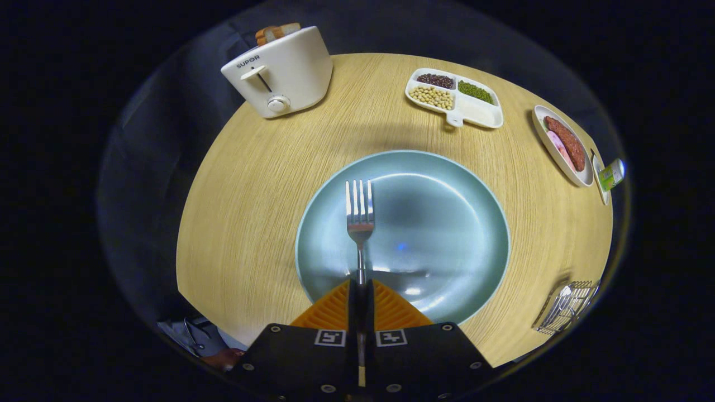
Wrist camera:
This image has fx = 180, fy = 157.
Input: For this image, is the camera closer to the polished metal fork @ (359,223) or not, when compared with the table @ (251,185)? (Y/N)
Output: Y
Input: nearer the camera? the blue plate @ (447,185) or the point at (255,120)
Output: blue plate @ (447,185)
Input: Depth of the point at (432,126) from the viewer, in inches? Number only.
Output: 8.6
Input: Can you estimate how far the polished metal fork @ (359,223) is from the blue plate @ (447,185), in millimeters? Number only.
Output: 104
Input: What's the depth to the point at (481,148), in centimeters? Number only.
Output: 20.0
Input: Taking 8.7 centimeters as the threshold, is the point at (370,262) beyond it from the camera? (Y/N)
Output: Y
